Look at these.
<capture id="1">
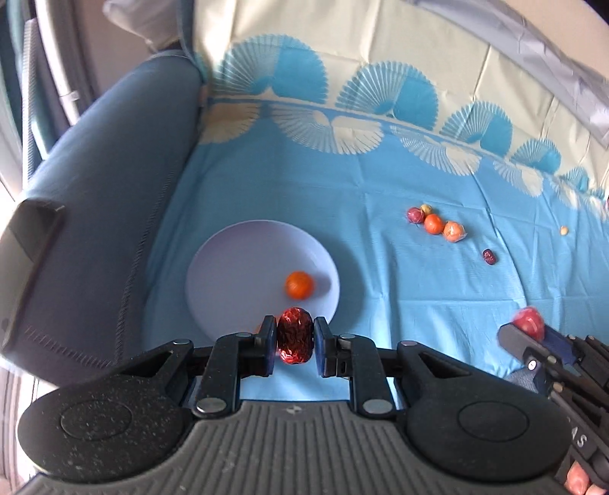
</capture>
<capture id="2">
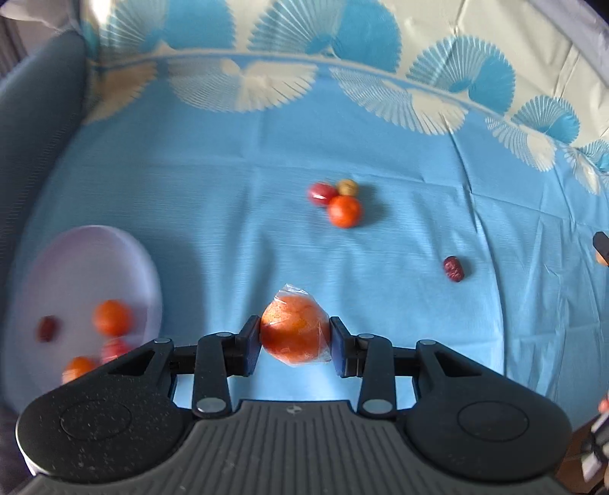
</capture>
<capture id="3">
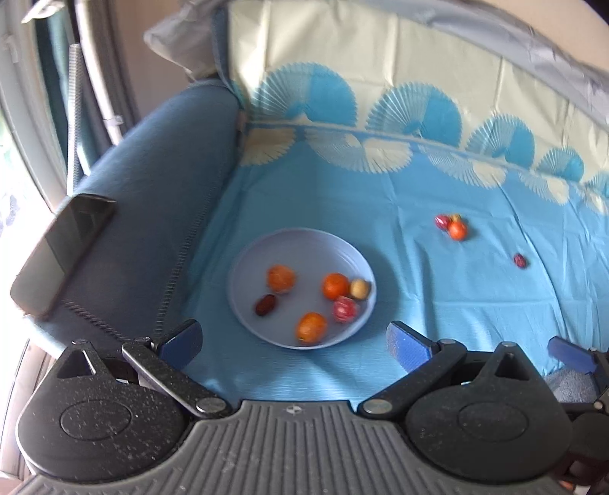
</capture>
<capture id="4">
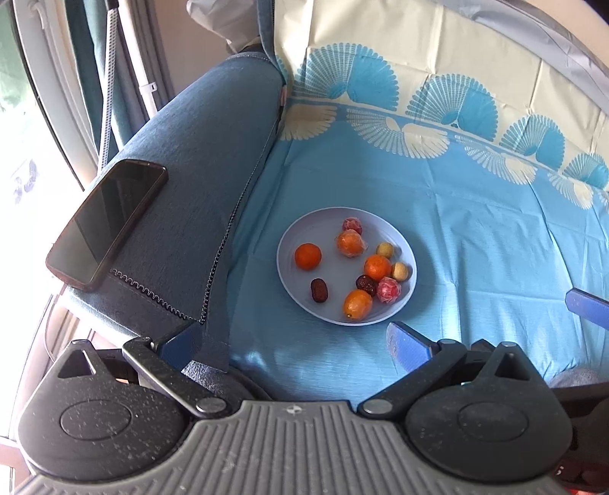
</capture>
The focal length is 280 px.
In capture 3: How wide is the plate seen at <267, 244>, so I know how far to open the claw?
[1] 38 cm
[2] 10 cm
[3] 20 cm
[3]
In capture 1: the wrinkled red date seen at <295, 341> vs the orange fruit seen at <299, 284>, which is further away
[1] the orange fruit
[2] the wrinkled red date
[1]
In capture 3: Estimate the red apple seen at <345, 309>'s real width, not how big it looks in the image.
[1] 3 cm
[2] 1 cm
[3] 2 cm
[1]
